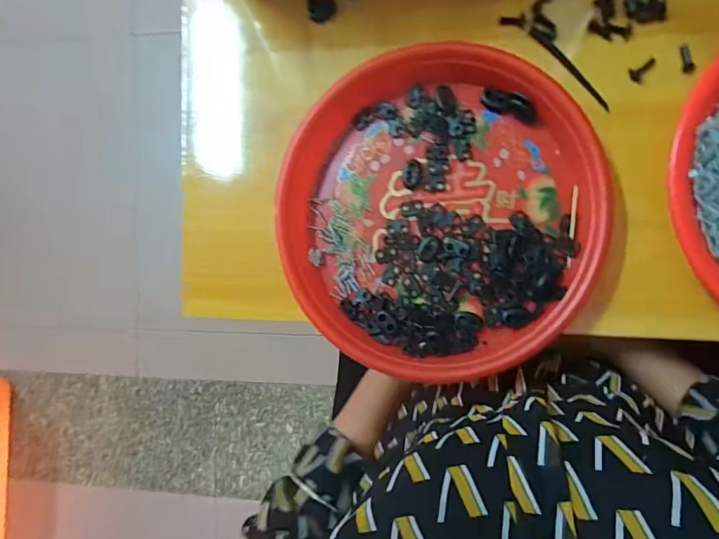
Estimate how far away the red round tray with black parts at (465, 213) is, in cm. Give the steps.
Edge pixels: (443, 43), (443, 383)
Actual size ≈ 25.3 cm
Apparent size = 383 − 43 = 340 px
Focal length ≈ 450 px
Depth = focal length × actual size / apparent size = 450 × 25.3 / 340 = 33.5 cm
